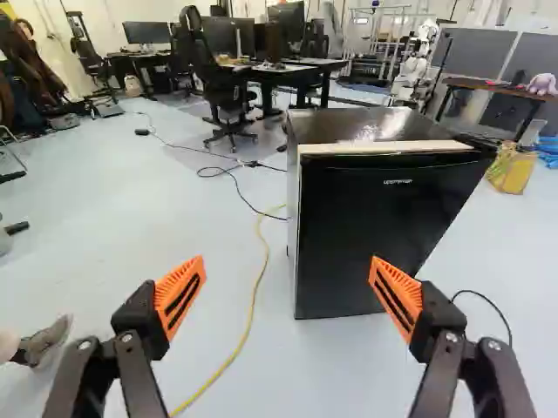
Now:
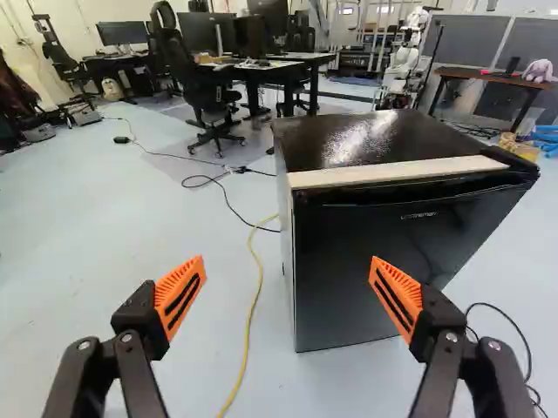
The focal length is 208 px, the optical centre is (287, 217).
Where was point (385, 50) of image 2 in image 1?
[397, 59]
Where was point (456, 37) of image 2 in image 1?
[464, 50]
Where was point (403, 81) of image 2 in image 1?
[410, 89]
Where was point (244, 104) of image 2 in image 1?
[258, 106]
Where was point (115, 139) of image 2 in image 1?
[136, 131]
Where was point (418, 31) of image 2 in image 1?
[427, 42]
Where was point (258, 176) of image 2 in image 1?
[268, 170]
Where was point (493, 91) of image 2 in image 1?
[498, 101]
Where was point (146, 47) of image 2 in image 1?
[168, 47]
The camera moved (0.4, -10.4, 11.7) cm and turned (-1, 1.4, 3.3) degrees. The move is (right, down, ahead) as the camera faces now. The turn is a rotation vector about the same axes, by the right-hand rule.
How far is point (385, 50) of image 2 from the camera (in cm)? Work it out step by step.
Match in image 1: (397, 59)
Lens distortion: small
With the camera's turn undone = (397, 59) rotated by (1, -1.4, -3.3) degrees = (383, 49)
Parallax in x = 383 - 385 = -2 px, too small to triangulate
Depth by eye ≈ 443.5 cm
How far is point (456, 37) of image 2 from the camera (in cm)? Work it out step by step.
Match in image 1: (464, 50)
Lens distortion: too large to triangulate
Depth by eye ≈ 224.9 cm
